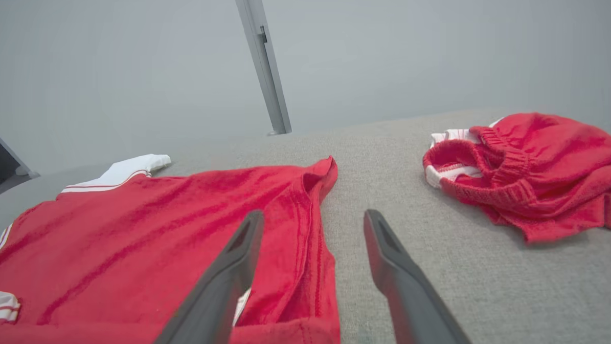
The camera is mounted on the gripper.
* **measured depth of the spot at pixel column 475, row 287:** 6.1 in
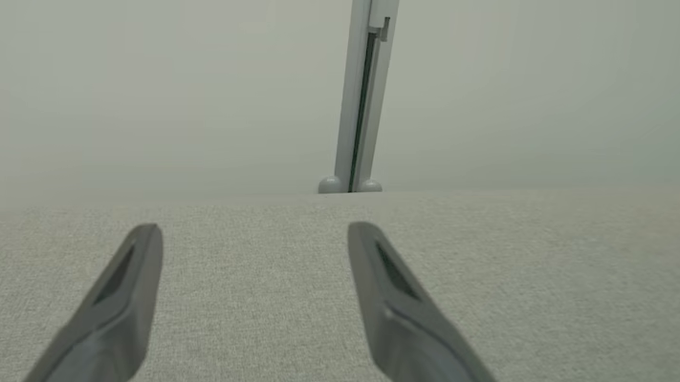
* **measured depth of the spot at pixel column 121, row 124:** 27.5 in
